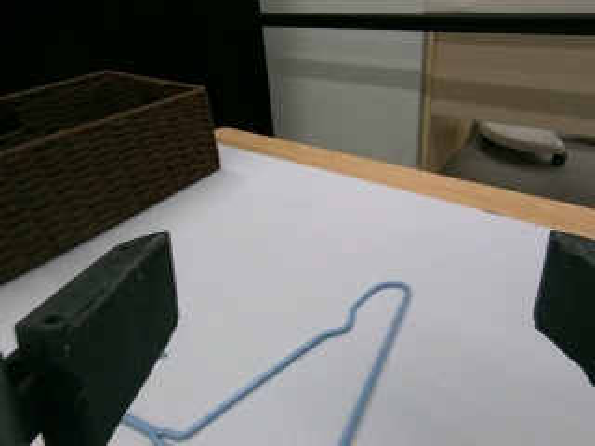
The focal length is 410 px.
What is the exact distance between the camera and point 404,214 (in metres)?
0.45

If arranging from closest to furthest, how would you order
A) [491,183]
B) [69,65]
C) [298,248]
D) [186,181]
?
[298,248] → [186,181] → [69,65] → [491,183]

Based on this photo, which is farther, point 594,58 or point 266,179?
point 594,58

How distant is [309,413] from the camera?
26.8 cm

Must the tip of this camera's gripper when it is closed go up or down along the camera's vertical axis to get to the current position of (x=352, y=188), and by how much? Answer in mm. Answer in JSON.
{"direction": "up", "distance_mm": 50}

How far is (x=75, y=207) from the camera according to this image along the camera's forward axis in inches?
17.82

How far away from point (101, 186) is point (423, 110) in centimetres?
127.2

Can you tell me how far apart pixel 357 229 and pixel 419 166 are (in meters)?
1.25

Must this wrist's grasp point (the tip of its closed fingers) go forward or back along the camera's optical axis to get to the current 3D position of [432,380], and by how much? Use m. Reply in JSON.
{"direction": "forward", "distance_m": 0.165}

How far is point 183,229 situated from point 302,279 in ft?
0.57

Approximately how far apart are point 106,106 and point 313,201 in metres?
0.43

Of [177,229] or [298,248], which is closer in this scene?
[298,248]

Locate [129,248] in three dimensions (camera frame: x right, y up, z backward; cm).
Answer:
(-3.5, -0.5, -8.5)

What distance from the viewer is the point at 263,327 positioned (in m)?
0.34

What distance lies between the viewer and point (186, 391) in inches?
11.61

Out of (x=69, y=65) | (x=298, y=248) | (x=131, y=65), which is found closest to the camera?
(x=298, y=248)

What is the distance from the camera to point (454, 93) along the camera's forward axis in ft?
4.59

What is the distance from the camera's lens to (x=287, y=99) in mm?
1806

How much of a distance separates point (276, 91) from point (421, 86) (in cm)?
67.9

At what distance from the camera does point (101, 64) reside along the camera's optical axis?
1166 mm

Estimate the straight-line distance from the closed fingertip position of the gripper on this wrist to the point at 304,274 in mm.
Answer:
278

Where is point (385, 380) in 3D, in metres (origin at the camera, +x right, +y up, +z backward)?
(0.062, -0.111, -0.281)

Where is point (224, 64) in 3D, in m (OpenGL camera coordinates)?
(-0.262, 0.571, -1.464)

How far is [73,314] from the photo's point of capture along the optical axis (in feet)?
0.21

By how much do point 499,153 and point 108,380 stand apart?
199.5 centimetres

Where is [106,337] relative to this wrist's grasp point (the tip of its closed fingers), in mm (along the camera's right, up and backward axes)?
(-47, -13, 42)

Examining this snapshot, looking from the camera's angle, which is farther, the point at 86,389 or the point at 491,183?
the point at 491,183
